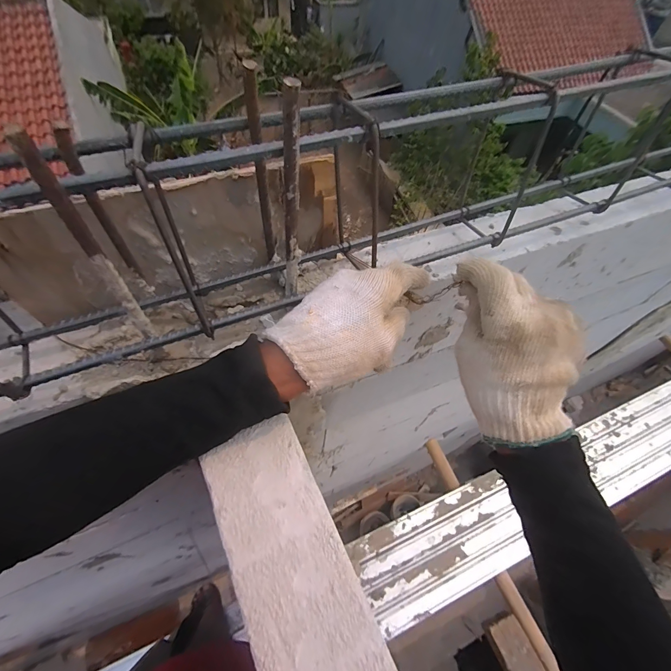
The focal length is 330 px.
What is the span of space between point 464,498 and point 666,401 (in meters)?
1.150

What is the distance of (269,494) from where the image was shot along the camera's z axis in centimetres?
24.5

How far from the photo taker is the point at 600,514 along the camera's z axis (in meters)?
0.256

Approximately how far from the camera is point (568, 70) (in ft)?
1.013

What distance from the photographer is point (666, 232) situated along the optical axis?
52.3 cm

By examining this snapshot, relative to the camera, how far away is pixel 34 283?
0.282 meters

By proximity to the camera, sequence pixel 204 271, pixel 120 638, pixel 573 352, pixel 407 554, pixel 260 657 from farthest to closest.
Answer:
pixel 120 638, pixel 407 554, pixel 204 271, pixel 573 352, pixel 260 657

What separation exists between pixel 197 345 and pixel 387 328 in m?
0.186

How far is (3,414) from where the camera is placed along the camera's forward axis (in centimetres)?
26.8

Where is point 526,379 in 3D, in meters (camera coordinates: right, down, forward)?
(0.149, 0.035, 0.260)

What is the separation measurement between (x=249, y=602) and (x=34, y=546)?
0.505ft

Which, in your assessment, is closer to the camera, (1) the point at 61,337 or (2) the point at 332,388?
(1) the point at 61,337

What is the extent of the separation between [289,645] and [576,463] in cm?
24.3

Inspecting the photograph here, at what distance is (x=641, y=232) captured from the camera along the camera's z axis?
18.98 inches

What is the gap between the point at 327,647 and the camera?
0.658 ft

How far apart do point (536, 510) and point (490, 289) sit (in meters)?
0.188

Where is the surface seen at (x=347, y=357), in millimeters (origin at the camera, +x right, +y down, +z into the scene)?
(8, 16, 238)

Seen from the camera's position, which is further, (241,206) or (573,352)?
(241,206)

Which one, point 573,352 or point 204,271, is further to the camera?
point 204,271

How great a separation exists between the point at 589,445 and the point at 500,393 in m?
1.715

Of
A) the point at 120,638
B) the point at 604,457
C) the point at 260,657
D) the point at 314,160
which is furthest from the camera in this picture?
the point at 120,638

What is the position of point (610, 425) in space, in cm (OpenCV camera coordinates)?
(131.9, 43.4, 159.7)

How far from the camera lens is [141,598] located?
4.957ft
